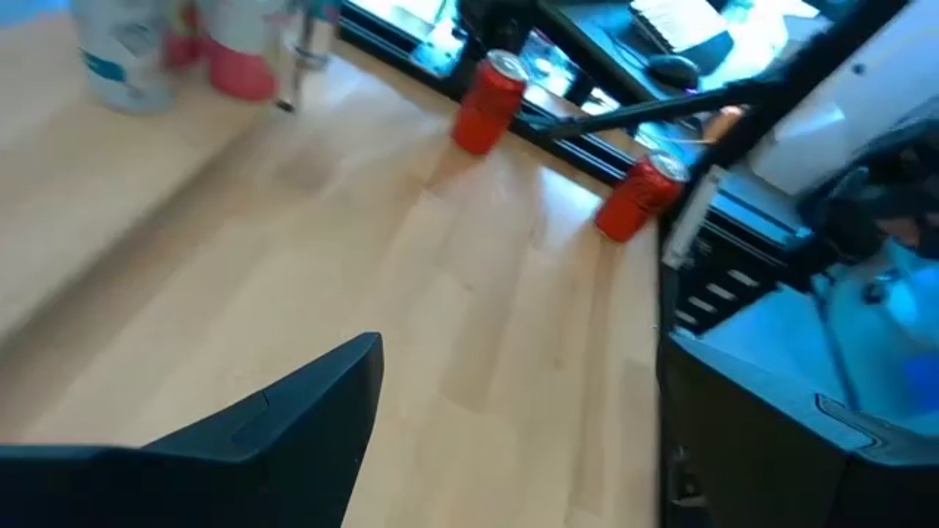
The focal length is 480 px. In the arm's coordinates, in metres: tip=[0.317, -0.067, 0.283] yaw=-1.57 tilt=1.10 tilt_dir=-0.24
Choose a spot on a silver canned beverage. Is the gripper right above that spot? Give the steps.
Silver canned beverage: at (119, 24)
Spot straight below the gripper: below the picture
Offset right in the picture ≈ -0.224 m
Offset up in the picture ≈ 0.306 m
Picture right, in the arm's axes = (cos(yaw), sin(yaw)) = (cos(-1.57), sin(-1.57)) = (0.001, -1.000)
Picture up, in the arm's axes = (-sin(yaw), cos(yaw)) = (1.000, 0.001)
Move = offset right × picture right + offset up × picture up = -0.224 × (0.001, -1.000) + 0.306 × (1.000, 0.001) = (0.306, 0.224) m
New position = tip + move = (0.317, -0.067) + (0.306, 0.224) = (0.623, 0.157) m
Distance to move = √(0.306² + 0.224²) = 0.379 m
Lined up (within 0.02 m)? 0.379 ≥ 0.02, so no
